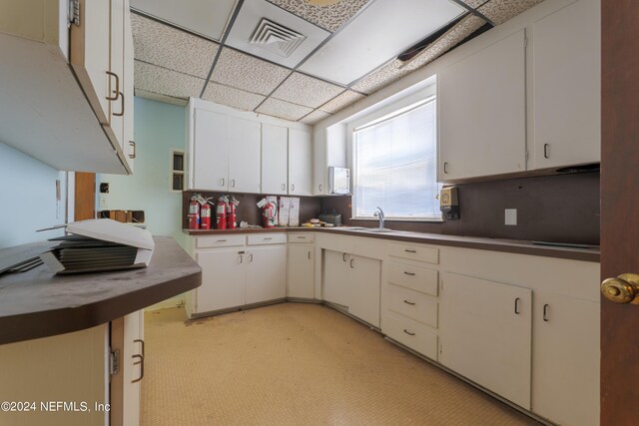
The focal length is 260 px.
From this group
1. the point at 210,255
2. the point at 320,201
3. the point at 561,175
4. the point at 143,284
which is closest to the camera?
the point at 143,284

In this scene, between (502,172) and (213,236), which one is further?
(213,236)

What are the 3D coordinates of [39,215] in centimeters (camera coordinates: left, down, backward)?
(144, 2, -135)

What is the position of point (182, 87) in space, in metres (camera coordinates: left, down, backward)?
(1.38, -1.27, -2.65)

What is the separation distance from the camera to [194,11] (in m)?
1.66

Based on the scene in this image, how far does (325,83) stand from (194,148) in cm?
155

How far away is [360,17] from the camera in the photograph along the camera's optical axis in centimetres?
171

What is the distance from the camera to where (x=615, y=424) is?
2.00 ft

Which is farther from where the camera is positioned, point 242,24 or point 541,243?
point 242,24

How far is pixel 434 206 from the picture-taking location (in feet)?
8.03

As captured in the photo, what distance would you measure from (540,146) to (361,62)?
1449mm

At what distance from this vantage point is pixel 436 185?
2.42m

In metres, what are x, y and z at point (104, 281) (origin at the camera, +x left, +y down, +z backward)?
(0.47, 0.15, -0.58)

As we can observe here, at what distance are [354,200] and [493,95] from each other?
6.31 feet

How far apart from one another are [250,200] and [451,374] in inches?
109

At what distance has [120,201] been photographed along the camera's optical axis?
2.79 meters

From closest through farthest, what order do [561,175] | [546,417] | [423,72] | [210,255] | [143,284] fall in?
[143,284], [546,417], [561,175], [423,72], [210,255]

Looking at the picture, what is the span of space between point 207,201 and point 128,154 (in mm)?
1704

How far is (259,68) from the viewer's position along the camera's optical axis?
7.57ft

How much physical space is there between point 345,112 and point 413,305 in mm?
2298

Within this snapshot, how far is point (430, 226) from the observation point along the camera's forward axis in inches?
95.6

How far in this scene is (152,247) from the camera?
78 centimetres
